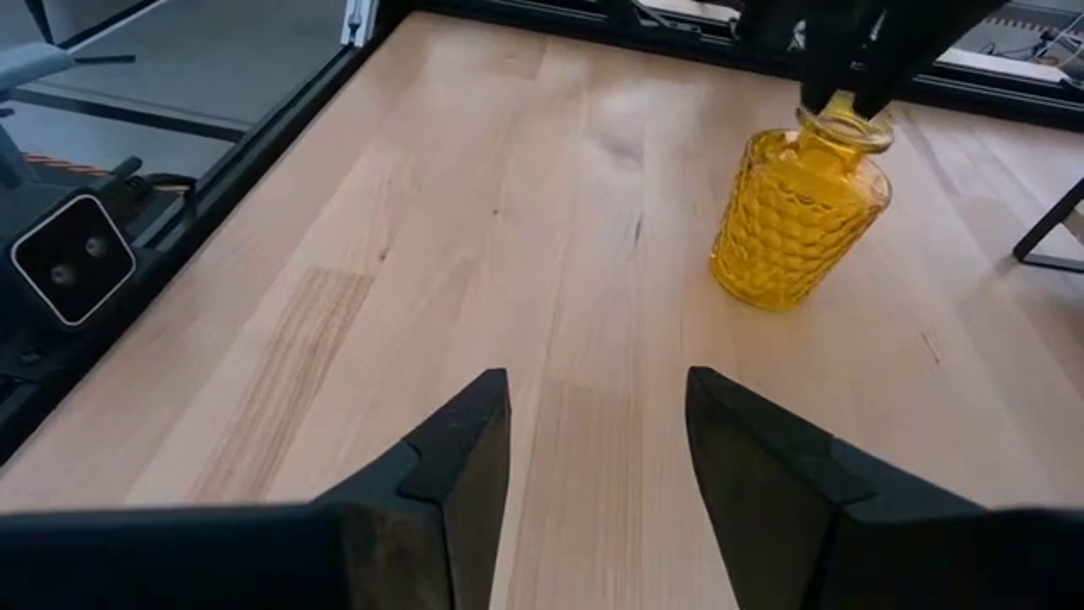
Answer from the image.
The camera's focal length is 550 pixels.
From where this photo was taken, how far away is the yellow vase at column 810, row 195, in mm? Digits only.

253

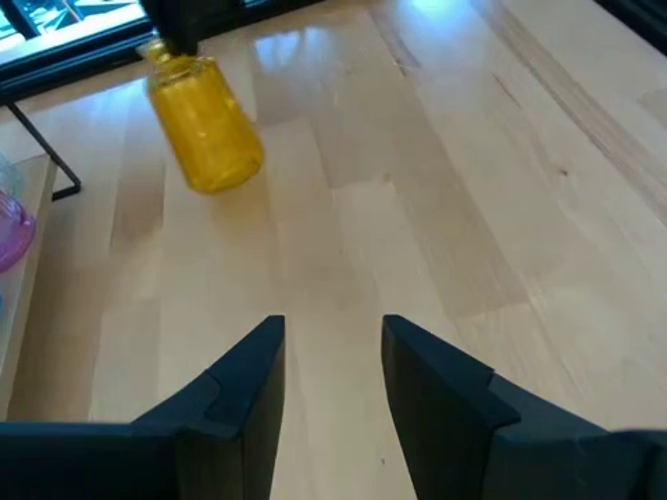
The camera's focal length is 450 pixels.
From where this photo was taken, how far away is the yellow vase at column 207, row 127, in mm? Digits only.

304

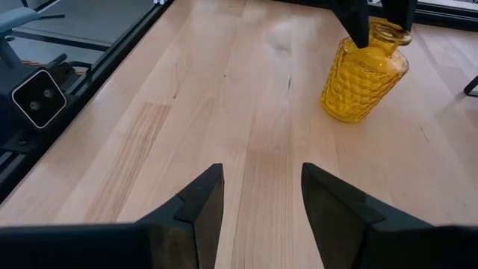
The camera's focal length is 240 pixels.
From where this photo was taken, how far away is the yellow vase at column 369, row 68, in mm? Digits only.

242

